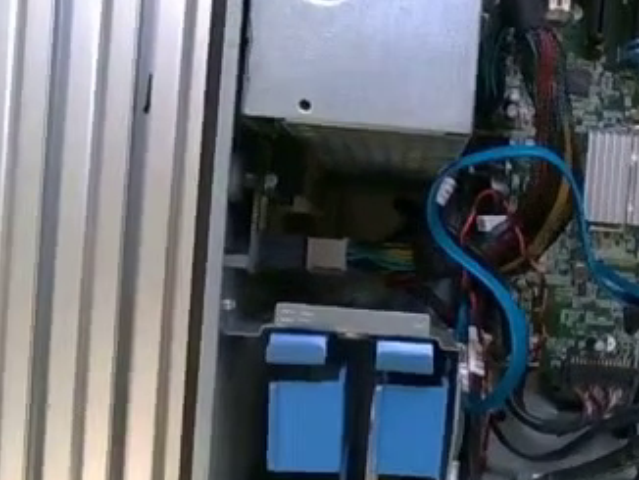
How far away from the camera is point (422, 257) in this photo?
0.30 meters

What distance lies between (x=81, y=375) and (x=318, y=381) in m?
0.20

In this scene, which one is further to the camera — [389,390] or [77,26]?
[77,26]

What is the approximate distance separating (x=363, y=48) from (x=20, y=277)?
238 millimetres

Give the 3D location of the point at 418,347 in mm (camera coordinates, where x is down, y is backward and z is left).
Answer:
(31, -218, -28)

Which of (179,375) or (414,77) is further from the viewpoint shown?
(179,375)

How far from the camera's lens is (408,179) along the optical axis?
329 millimetres

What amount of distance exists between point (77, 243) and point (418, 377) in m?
0.22

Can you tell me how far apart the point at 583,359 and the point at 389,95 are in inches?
7.59

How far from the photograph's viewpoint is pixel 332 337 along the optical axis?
22.4cm

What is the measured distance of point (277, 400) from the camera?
0.22 meters

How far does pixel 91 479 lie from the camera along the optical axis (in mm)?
381

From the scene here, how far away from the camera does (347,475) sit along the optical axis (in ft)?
0.76

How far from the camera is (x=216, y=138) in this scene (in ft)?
0.69

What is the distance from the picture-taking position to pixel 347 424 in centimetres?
22.7

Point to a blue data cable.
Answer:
[477, 267]

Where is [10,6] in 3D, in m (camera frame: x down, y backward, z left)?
(-0.107, -0.389, 0.141)

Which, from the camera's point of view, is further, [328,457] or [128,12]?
[128,12]
